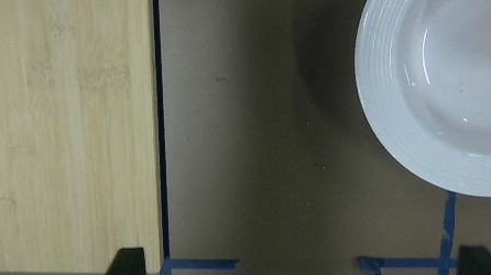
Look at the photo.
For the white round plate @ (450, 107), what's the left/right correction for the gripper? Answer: Approximately 13.4 centimetres right.
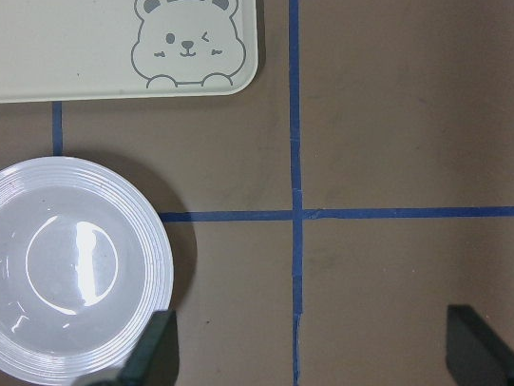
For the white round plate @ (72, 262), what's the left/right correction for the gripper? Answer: Approximately 22.0 centimetres left.
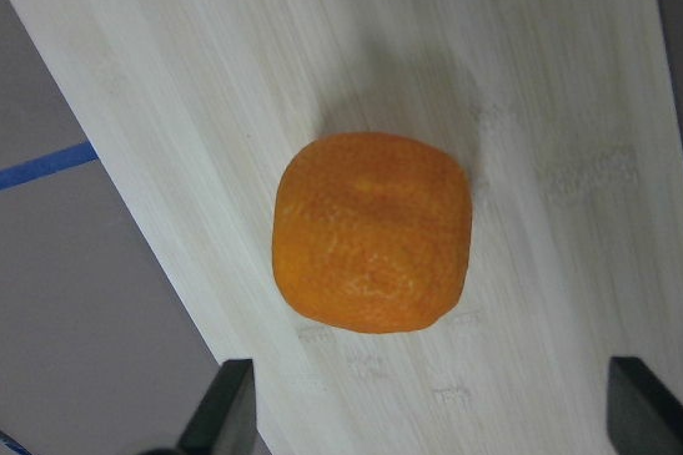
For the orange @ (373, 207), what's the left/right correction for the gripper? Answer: Approximately 1.5 centimetres left.
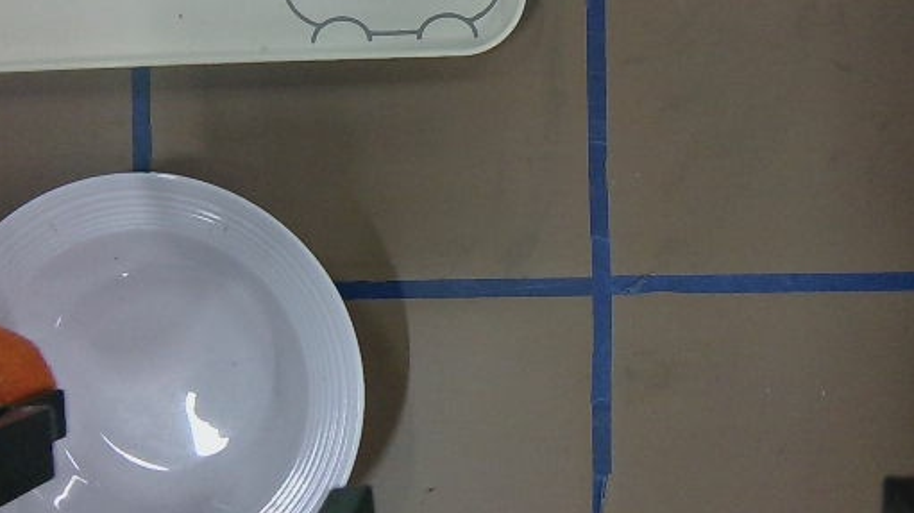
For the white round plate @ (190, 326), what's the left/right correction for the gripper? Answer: Approximately 21.0 centimetres left.
